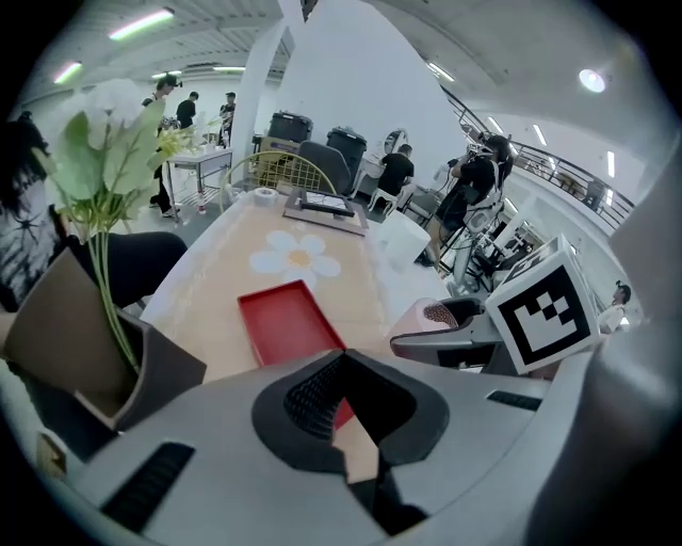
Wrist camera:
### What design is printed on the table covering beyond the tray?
It has a large white flower with a yellowish center.

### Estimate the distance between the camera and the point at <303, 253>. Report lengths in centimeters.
32.6 cm

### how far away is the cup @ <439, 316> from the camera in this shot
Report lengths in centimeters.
18.7 cm

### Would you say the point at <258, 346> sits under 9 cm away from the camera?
no

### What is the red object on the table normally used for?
Holding or carrying small items

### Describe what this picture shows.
A wide-angle view from a gripper shows a table with a red tray and other items, flowers on the left, and several people in a bright indoor workspace behind it.

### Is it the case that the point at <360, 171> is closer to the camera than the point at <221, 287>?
no

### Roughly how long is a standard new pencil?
A standard new pencil is about 19 centimeters long.

